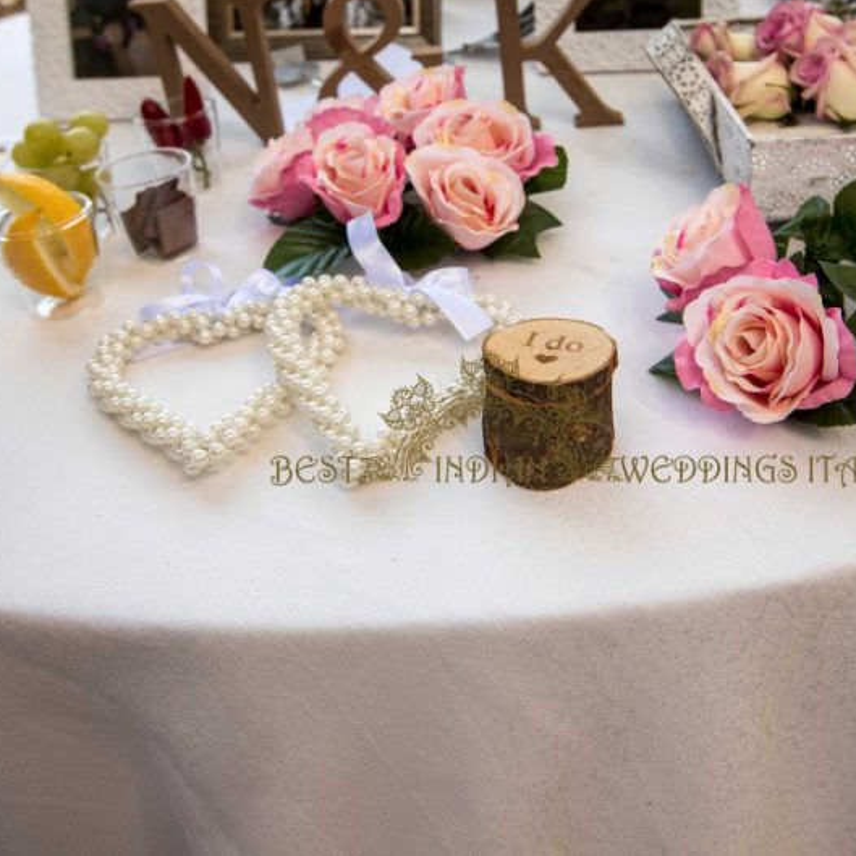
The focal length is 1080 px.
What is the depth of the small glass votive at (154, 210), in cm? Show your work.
Opposite edges: (150, 148), (150, 259)
Real span ~ 10.2 cm
Apparent span = 259 - 148 = 111 px
Depth = focal length * real span / apparent span = 1080 * 10.2 / 111 = 99.2 cm
